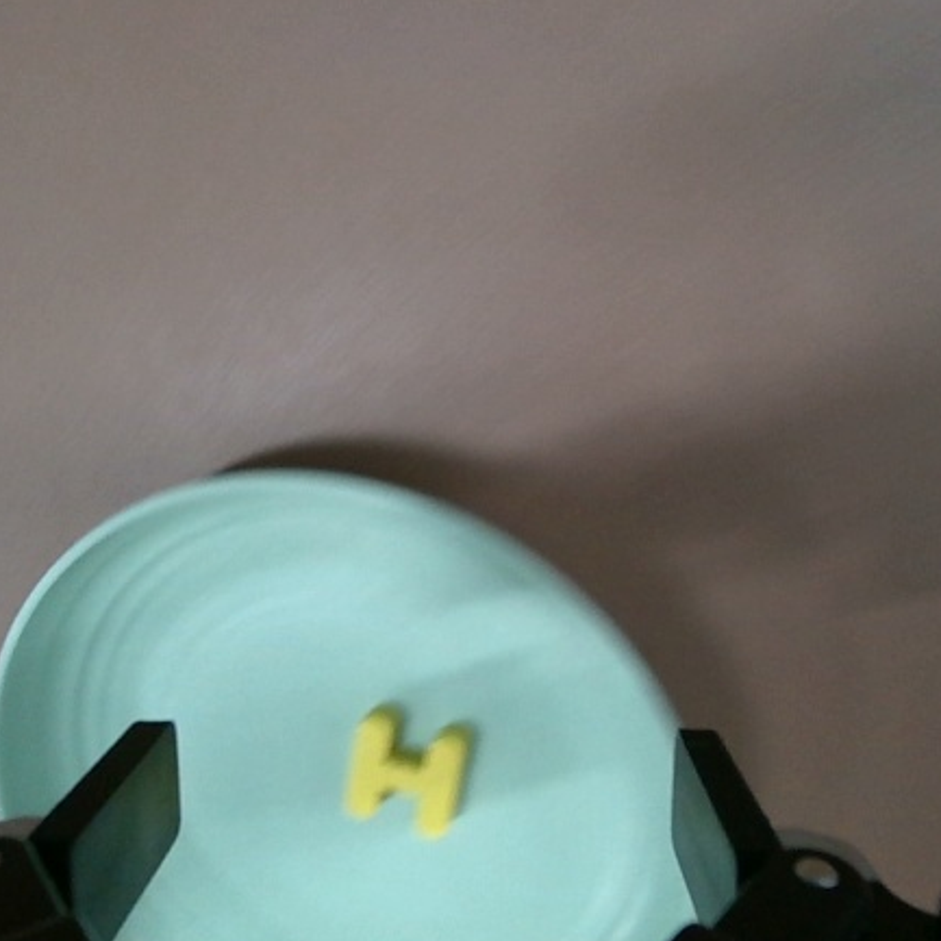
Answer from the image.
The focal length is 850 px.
**Question:** What's the spacing between the jaw tips and the small yellow letter at [383, 770]?
**Answer:** Around 0.075 metres

**Question:** Could you tell me the side and height adjustment to line the gripper up with the mint green plate at [253, 607]?
**Answer:** Left 0.053 metres / up 0.013 metres

**Question:** Along the approach vector, what's the offset from the TCP to the mint green plate at [253, 607]?
**Answer:** Around 0.071 metres

